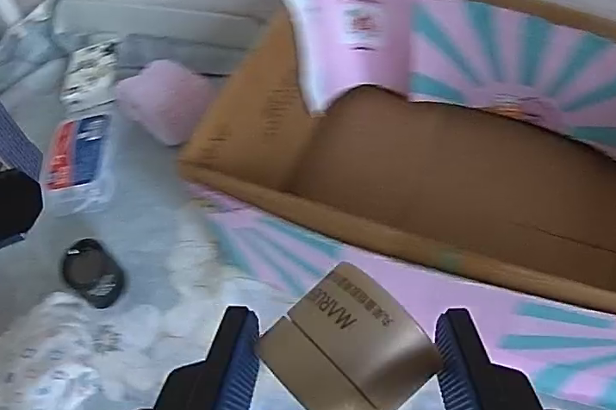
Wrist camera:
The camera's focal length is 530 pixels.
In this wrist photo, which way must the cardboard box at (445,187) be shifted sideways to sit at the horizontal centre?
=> left
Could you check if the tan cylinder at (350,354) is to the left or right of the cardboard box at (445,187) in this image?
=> left
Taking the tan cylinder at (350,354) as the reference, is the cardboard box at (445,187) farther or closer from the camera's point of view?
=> farther
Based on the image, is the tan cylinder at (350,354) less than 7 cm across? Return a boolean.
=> true
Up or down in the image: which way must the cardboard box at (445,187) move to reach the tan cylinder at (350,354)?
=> down
